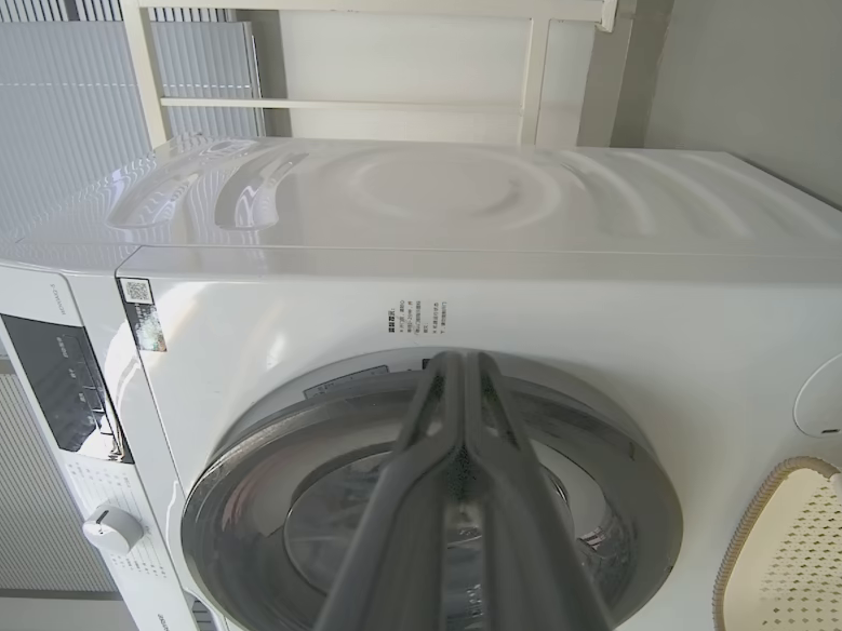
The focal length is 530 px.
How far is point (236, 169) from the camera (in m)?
0.568
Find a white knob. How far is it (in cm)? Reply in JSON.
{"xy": [114, 531], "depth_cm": 50.8}
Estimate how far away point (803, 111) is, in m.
0.584
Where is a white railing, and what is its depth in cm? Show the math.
Position in the image: (540, 7)
Opposite edges: (123, 19), (613, 19)
Span in pixels = 613 - 123 = 490 px
Physical span ≈ 88.1 cm
Distance = focal length × physical span / span in pixels = 530 × 88.1 / 490 = 95.3 cm
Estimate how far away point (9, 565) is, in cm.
181.8
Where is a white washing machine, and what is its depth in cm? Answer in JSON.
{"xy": [228, 300], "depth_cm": 37.9}
